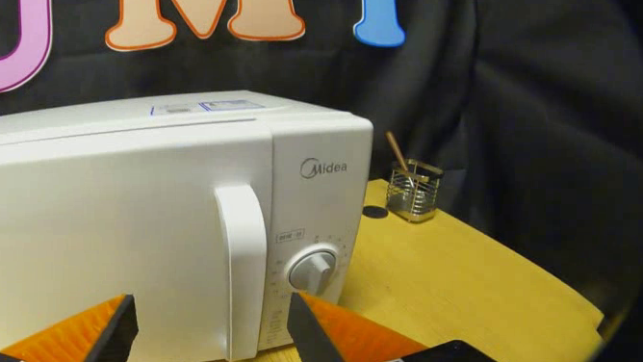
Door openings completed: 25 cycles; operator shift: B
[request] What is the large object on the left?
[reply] A white microwave
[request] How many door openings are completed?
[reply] 25 cycles
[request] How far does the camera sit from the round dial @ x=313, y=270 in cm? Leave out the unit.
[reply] 19.9
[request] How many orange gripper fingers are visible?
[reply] There are two orange gripper fingers.
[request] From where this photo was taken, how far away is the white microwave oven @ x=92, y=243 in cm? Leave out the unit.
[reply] 12.9
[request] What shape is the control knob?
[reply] Round
